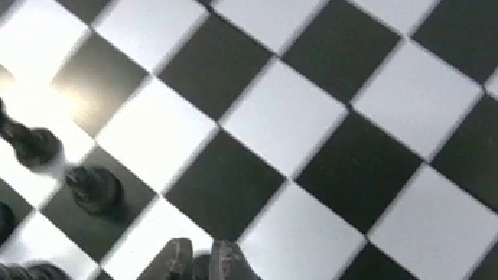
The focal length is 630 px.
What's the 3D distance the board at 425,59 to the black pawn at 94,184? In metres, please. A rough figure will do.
0.12 m
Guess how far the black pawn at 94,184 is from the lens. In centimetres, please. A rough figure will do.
21 cm
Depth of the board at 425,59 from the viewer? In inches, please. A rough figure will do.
8 in
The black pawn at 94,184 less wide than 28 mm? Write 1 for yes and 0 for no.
1
